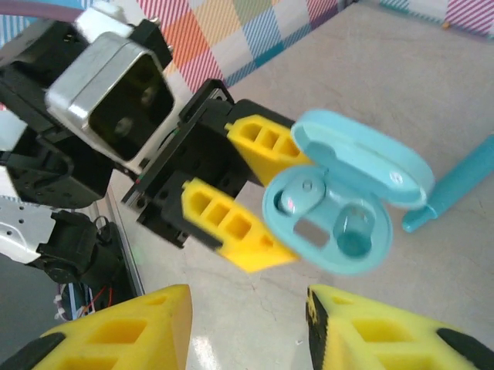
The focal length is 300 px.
For a vector drawn from the teal pen @ <475, 167> to the earbud @ <304, 193> in image coordinates, does its horizontal component point left or right? -> Left.
Counting items across the picture from one side, which side, right or left, should you count from for the teal pen @ <475, 167> to be counted before the earbud @ <304, 193>? -> Right.
